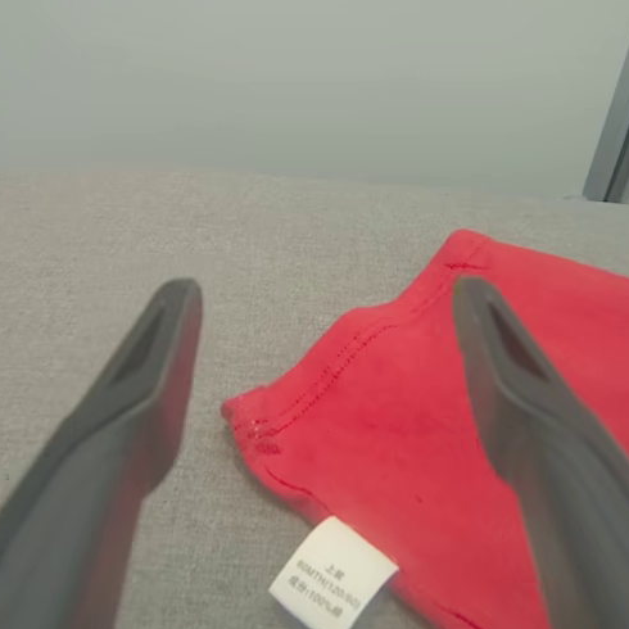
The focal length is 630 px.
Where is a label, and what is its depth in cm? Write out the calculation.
Position in the image: (331, 580)
Endpoints: (300, 622), (364, 540)
Apparent size = sqrt((364 - 300)**2 + (622 - 540)**2) = 104 px
Real size ~ 2.8 cm
Distance = focal length * real size / apparent size = 630 * 2.8 / 104 = 17.0 cm
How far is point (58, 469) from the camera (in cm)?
6.9
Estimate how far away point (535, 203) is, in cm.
43.2
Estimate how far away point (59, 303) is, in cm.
29.2
